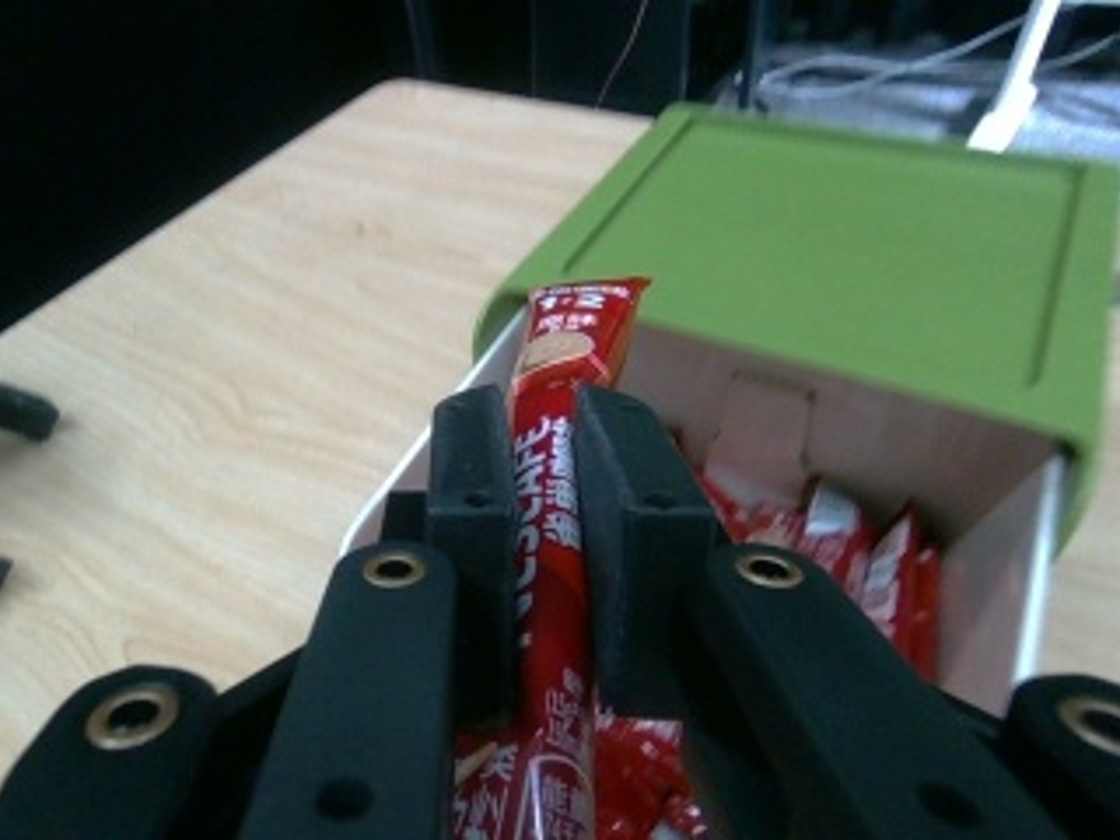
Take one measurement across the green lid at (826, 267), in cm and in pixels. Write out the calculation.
Real size: about 13.8 cm
Edge pixels: (586, 196), (1103, 349)
Size in pixels = sqrt((1103 - 586)^2 + (349 - 196)^2) = 539 px
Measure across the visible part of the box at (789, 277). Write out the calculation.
Real size: about 15.6 cm
Edge pixels: (617, 168), (1093, 469)
Size in pixels = sqrt((1093 - 617)^2 + (469 - 168)^2) = 563 px
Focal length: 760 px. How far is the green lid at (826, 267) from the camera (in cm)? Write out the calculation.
Distance = focal length * real size / size in pixels = 760 * 13.8 / 539 = 19.5 cm
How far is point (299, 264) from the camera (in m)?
0.476
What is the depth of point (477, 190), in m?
0.509
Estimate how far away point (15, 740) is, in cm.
27.6
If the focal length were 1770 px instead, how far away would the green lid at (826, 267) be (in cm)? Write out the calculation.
Distance = focal length * real size / size in pixels = 1770 * 13.8 / 539 = 45.3 cm
